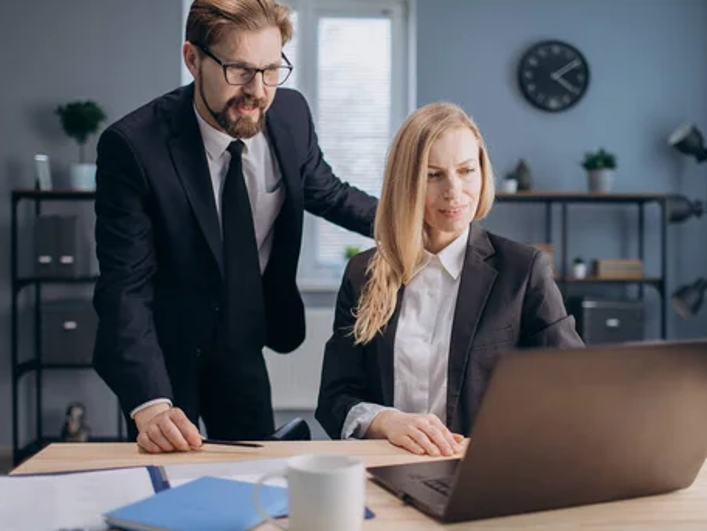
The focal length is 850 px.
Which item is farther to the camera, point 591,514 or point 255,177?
point 255,177

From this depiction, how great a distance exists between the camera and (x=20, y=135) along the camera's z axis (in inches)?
166

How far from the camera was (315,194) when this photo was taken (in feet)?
6.57

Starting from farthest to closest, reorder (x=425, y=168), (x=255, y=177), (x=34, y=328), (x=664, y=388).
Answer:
(x=34, y=328), (x=255, y=177), (x=425, y=168), (x=664, y=388)

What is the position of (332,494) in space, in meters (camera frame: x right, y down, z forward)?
(-0.02, 0.21, 0.79)

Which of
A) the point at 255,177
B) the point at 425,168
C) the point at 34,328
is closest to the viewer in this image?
the point at 425,168

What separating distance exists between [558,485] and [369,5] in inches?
150

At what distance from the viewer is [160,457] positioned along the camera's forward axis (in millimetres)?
1212

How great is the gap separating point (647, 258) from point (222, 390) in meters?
3.02

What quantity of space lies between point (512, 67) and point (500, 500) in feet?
11.9

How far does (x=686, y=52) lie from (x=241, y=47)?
10.9ft

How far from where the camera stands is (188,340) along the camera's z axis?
1792mm

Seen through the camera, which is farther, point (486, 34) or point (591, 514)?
point (486, 34)

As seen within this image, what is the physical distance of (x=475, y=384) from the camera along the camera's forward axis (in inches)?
58.6

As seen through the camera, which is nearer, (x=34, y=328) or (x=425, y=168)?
(x=425, y=168)

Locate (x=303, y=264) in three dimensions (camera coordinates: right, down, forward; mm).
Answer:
(-260, -4, 4408)

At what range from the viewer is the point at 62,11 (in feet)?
13.9

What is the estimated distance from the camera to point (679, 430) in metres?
0.92

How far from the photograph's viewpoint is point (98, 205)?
1.74 metres

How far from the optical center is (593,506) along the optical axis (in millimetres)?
940

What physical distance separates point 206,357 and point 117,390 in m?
0.29

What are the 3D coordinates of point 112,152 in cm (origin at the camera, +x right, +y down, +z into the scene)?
(-48, -23, 173)

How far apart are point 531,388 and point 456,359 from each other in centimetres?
70
